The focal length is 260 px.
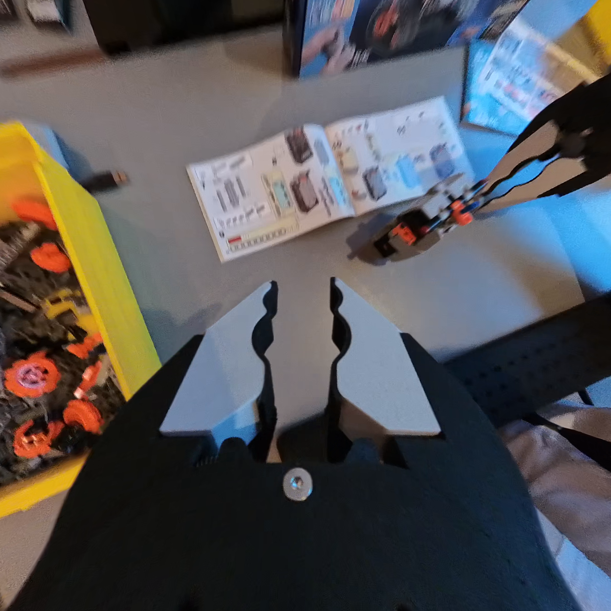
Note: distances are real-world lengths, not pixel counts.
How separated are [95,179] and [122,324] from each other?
0.19 meters

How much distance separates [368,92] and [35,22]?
408 millimetres

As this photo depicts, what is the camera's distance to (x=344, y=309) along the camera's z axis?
0.351 feet

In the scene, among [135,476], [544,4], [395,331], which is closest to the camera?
[135,476]

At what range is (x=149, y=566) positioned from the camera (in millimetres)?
41

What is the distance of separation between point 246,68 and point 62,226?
0.30 metres

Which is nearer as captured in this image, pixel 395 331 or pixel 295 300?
pixel 395 331

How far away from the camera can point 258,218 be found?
1.045ft

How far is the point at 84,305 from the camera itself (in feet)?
0.92

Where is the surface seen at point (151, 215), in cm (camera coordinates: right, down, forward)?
(-18.4, -10.8, 30.6)

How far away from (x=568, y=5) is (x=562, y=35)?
0.06 m

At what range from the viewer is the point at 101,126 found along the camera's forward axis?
0.31m

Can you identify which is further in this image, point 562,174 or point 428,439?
point 562,174

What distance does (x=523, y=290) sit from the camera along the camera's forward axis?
0.36m

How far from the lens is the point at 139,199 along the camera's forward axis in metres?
0.31

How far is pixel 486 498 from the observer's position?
0.168ft

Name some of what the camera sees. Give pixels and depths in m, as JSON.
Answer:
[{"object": "grey worktop", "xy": [185, 109], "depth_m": 0.321}, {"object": "open instruction booklet", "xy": [317, 185], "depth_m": 0.317}]

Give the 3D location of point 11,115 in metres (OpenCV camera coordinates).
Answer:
(-0.339, -0.219, 0.296)
